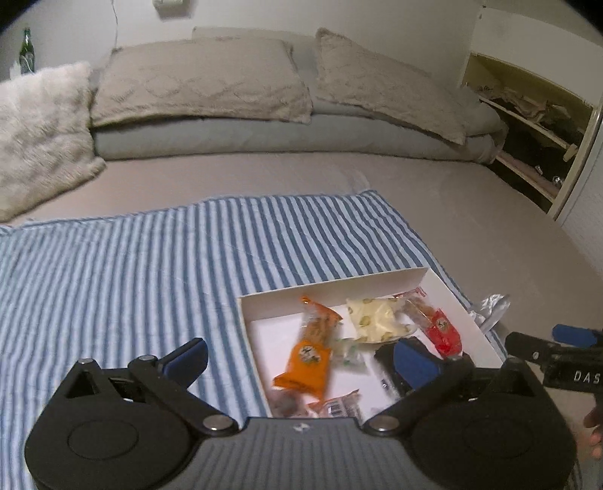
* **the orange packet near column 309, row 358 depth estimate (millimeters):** 308
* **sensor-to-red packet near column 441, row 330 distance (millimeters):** 380
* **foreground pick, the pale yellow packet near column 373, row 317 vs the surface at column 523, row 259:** pale yellow packet near column 373, row 317
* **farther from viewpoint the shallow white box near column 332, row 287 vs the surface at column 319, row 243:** surface at column 319, row 243
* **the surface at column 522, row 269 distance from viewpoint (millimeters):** 612
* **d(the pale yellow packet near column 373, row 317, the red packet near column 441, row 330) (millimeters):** 113
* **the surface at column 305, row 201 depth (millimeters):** 614
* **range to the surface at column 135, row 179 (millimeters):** 623
